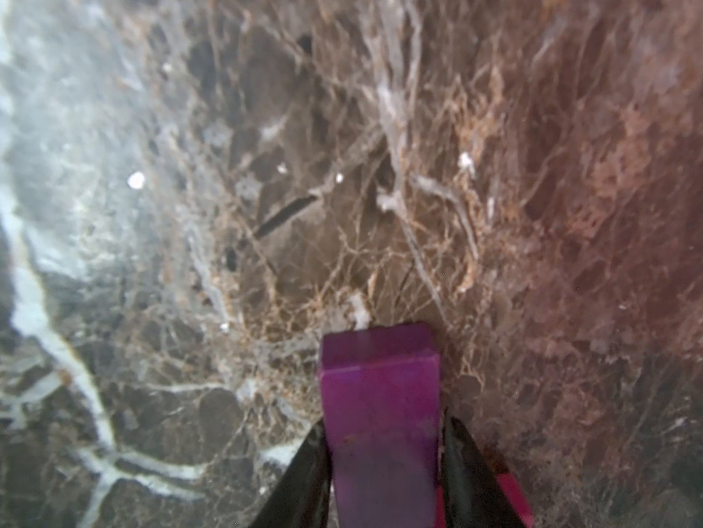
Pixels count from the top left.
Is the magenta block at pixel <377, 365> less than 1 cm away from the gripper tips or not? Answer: no
